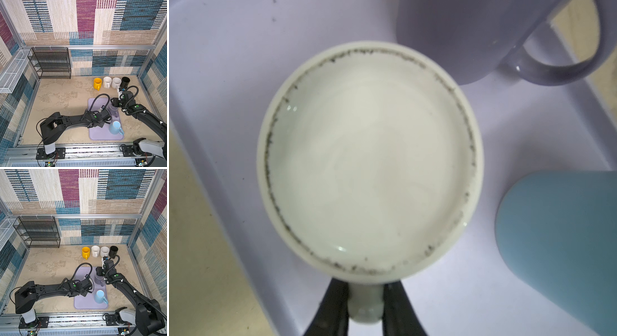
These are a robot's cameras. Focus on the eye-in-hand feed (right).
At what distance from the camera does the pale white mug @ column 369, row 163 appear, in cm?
It's roughly 6.5 cm from the lens.
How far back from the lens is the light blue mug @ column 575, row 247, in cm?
Close to 8.8 cm.
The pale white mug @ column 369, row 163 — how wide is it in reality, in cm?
That'd be about 7.1 cm.
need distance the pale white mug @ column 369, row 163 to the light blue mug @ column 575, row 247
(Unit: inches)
Around 4.2 in.
